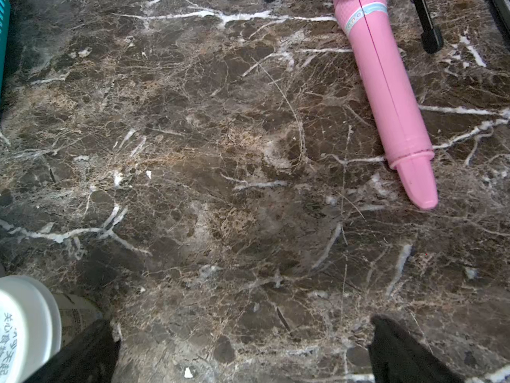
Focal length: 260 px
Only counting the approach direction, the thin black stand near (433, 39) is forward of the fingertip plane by 21.9 cm.
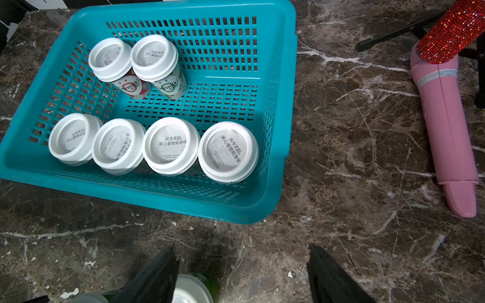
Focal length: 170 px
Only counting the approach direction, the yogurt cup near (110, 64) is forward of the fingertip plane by 22.4 cm.
